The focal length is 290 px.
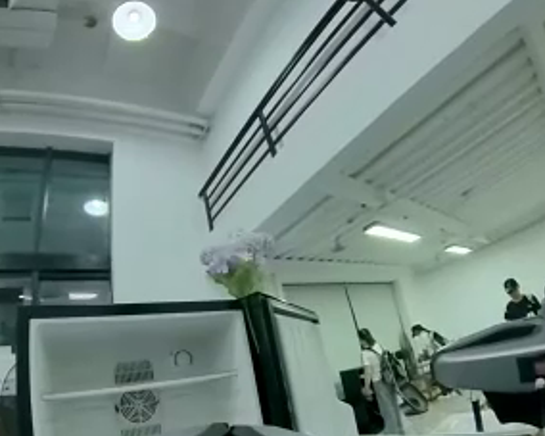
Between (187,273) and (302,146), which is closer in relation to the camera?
(302,146)

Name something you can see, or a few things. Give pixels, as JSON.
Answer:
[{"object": "shelf", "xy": [135, 387]}]

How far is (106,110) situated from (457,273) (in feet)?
22.331

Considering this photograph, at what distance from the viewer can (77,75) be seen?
3.652 m

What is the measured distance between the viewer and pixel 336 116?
232.8 cm

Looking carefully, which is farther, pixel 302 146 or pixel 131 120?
pixel 131 120

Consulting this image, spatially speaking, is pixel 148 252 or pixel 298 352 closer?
pixel 298 352

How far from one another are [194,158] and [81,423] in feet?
14.797

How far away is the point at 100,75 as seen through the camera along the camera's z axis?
12.584 feet

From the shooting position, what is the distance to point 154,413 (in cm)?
50.5

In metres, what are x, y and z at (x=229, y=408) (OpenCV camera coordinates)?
(-0.085, 0.396, 0.514)

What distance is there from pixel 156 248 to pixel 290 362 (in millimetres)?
3242

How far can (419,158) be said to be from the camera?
285.4 cm

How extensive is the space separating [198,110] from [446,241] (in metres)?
4.776

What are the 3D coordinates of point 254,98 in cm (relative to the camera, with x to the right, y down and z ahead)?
(-20.1, -147.0, 357.5)

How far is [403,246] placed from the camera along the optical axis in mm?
4809

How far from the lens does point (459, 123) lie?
248.3 centimetres

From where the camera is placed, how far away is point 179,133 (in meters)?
4.621
